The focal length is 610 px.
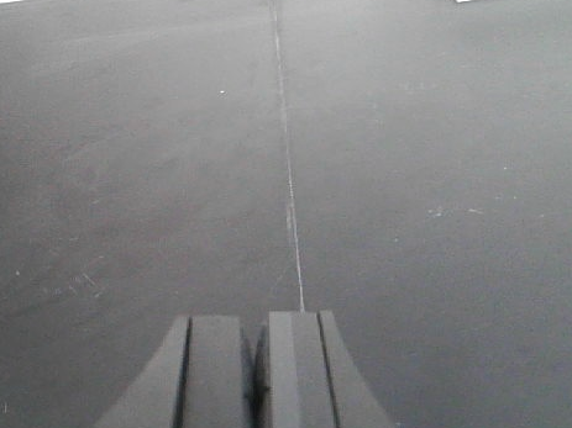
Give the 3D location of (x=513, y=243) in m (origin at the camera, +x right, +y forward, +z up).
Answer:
(0.116, 0.320, -0.015)

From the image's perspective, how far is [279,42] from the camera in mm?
566

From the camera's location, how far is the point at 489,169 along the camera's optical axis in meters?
0.37

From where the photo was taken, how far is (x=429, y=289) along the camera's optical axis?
0.987 feet

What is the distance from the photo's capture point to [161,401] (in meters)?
0.08

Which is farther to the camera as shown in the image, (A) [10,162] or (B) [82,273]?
(A) [10,162]

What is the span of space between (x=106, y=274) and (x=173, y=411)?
10.35 inches

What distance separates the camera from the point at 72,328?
302 millimetres

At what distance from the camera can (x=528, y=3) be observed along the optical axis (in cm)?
57.1

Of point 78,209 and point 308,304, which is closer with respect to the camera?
point 308,304

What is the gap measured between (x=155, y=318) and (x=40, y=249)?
0.10 meters

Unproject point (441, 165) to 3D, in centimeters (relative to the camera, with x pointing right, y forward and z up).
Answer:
(9.6, 38.0, 3.0)

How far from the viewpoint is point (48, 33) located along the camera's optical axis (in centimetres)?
65.5

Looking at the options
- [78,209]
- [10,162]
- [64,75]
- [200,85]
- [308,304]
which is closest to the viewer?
[308,304]

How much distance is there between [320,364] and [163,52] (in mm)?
531

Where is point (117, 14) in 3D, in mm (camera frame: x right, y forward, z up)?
(-191, 682, 229)

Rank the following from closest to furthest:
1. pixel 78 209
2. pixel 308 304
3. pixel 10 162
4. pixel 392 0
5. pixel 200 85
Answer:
pixel 308 304 → pixel 78 209 → pixel 10 162 → pixel 200 85 → pixel 392 0

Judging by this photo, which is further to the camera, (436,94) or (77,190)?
(436,94)

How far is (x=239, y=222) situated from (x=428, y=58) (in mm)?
243

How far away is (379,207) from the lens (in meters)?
0.35

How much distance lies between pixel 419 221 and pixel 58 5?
1.938ft

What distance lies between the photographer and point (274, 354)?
97mm

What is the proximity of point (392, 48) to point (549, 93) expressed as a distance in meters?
0.14
